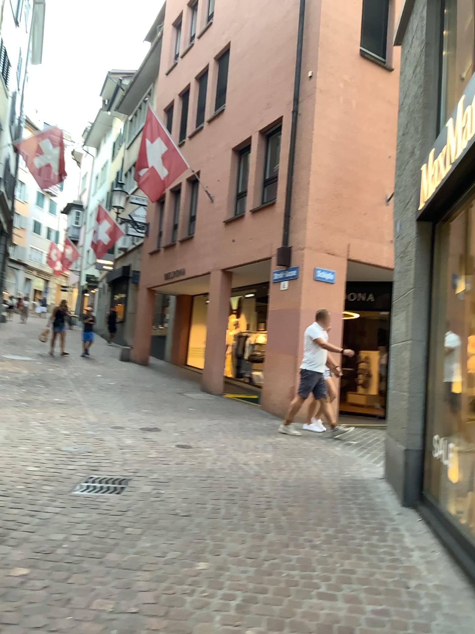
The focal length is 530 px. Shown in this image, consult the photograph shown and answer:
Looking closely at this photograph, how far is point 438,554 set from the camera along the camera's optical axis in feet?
10.5

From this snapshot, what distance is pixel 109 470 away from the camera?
4.55 metres

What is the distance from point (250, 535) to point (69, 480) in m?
1.67

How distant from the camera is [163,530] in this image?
11.0ft

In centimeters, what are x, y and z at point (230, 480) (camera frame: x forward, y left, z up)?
(452, 6, -146)

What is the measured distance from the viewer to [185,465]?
487cm

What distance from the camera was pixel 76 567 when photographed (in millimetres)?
2779

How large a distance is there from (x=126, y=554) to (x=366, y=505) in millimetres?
2018

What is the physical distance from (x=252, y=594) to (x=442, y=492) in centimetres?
201

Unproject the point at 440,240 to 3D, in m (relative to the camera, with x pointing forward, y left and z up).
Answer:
(4.50, -1.74, 0.59)

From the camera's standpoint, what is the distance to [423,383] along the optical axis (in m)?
4.42

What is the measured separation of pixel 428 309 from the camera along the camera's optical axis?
14.5ft

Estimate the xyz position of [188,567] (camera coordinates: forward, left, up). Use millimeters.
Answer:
(2848, 262, -1386)

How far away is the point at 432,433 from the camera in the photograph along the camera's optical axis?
4324mm

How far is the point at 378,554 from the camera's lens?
3162mm
